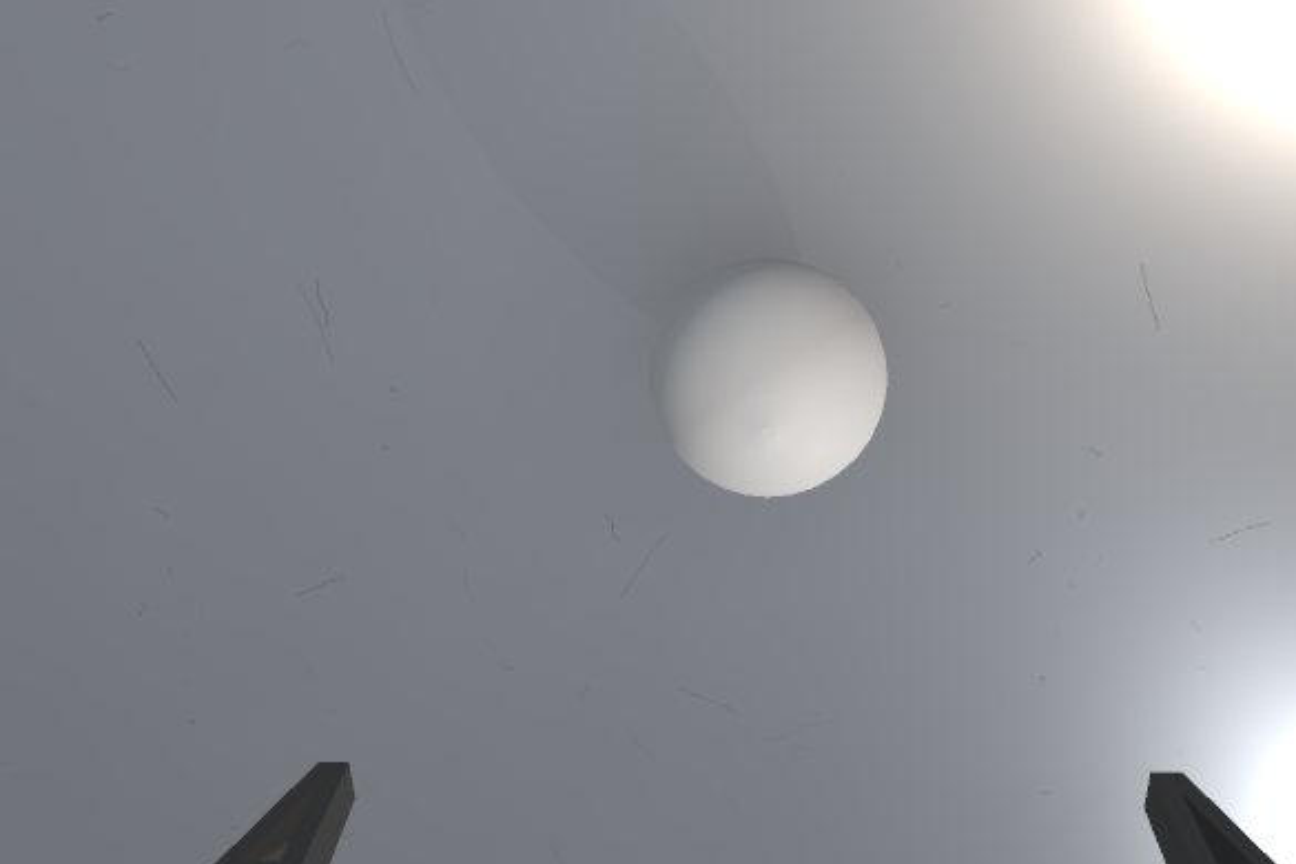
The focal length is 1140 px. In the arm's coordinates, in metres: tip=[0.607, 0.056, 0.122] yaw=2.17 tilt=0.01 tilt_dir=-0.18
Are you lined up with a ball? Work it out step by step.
Ball: pixel (767, 377)
Where the gripper would land: (749, 459)
Error right in the picture: about 0.002 m
Error up in the picture: about 0.013 m
Picture right, in the arm's axes = (cos(yaw), sin(yaw)) = (cos(2.17), sin(2.17)) = (-0.564, 0.826)
Picture up, in the arm's axes = (-sin(yaw), cos(yaw)) = (-0.826, -0.564)
Move = error right * picture right + error up * picture up = 0.002 * (-0.564, 0.826) + 0.013 * (-0.826, -0.564) = (-0.012, -0.006) m
Goal = tip + move = (0.607, 0.056) + (-0.012, -0.006) = (0.595, 0.050) m
Distance to move = sqrt((-0.012)^2 + (-0.006)^2) = 0.013 m
Lined up (within 0.02 m)? 0.013 < 0.02, so yes
